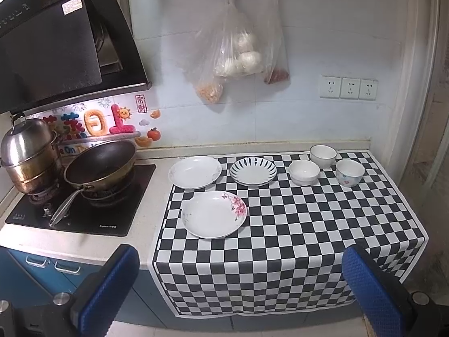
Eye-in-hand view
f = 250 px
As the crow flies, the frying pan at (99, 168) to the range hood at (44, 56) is 51.0 cm.
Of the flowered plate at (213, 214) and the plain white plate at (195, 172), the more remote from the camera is the plain white plate.
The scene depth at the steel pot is 71.0 cm.
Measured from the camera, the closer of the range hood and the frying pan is the range hood.
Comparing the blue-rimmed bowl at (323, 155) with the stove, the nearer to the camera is the stove.
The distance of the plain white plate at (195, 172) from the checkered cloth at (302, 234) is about 49.4 cm.
